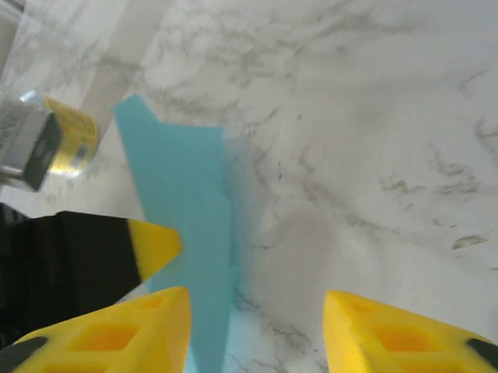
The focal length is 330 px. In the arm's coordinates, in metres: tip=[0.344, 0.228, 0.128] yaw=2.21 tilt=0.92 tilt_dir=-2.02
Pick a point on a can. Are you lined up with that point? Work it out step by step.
Can: at (80, 143)
Going straight down, the gripper lands at: (364, 304)
Offset right in the picture ≈ -0.268 m
Offset up in the picture ≈ 0.153 m
Picture right, in the arm's axes = (cos(yaw), sin(yaw)) = (cos(2.21), sin(2.21)) = (-0.597, 0.803)
Picture up, in the arm's axes = (-sin(yaw), cos(yaw)) = (-0.803, -0.597)
Move = offset right × picture right + offset up × picture up = -0.268 × (-0.597, 0.803) + 0.153 × (-0.803, -0.597) = (0.037, -0.307) m
Target = tip + move = (0.344, 0.228) + (0.037, -0.307) = (0.381, -0.079) m
Distance to move = √(0.037² + (-0.307)²) = 0.309 m
Lined up (within 0.02 m)? 0.309 ≥ 0.02, so no
